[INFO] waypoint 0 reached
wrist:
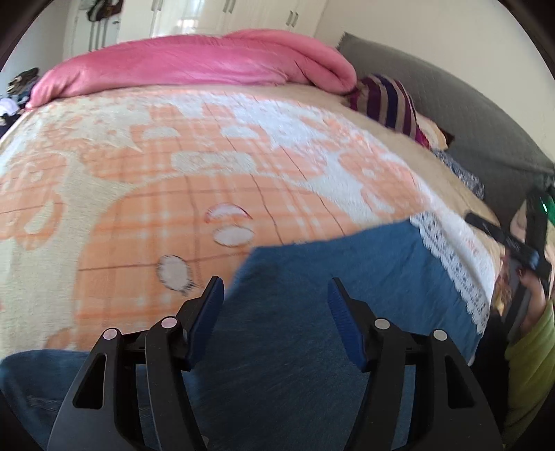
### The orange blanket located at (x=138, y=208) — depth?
17.1 cm

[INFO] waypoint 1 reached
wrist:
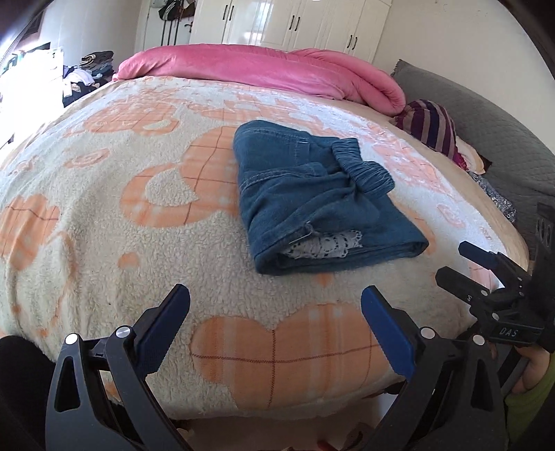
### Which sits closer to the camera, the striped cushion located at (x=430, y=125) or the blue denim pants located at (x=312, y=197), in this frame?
the blue denim pants

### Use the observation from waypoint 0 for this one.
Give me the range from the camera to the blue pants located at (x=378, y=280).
17.9 cm

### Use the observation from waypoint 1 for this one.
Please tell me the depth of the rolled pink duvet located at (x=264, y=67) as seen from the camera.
68.1 cm

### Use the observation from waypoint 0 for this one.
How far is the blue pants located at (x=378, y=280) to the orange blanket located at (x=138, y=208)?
23.7 cm

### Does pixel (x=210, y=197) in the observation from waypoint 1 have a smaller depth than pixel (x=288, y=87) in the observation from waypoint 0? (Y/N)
Y

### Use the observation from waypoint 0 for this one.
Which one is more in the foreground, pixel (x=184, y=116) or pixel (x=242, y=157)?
pixel (x=242, y=157)

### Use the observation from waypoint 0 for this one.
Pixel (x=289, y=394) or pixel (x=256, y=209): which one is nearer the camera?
pixel (x=289, y=394)

